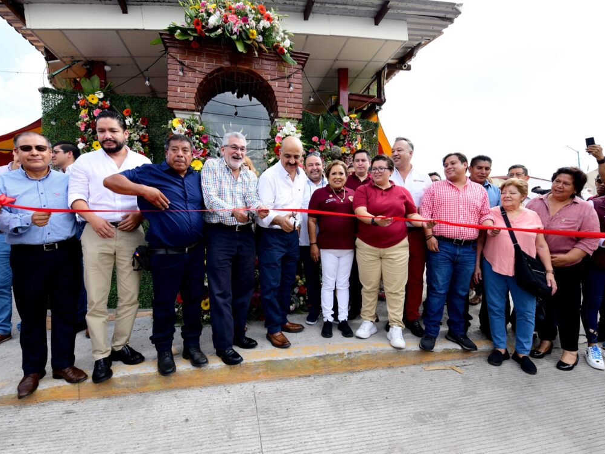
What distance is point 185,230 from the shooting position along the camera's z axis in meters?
2.56

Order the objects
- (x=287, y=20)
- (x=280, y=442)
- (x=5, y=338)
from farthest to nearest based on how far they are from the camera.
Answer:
(x=287, y=20), (x=5, y=338), (x=280, y=442)

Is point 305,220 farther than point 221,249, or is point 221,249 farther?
point 305,220

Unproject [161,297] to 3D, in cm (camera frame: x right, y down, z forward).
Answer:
(-115, 58, 261)

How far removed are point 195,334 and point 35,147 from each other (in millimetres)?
1910

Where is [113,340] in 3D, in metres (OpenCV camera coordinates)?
(-1.65, 0.99, 2.82)

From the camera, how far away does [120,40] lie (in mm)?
5943

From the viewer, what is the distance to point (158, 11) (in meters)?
5.52

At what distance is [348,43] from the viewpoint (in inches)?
244

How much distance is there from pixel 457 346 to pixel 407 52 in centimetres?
638

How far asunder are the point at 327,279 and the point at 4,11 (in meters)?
7.05

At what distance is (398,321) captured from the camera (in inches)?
124

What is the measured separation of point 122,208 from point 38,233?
58 cm

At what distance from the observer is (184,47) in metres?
4.89

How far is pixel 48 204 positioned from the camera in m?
2.53

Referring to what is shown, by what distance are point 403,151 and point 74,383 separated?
3858 mm

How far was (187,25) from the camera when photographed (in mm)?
4824

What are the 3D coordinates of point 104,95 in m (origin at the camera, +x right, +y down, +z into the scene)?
(-3.42, -2.27, 5.57)

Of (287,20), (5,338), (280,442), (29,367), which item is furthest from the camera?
(287,20)

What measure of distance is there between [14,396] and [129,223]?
1.58m

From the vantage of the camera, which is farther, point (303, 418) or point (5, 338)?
point (5, 338)

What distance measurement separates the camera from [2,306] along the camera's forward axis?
11.5 feet

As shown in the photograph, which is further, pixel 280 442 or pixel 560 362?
pixel 560 362
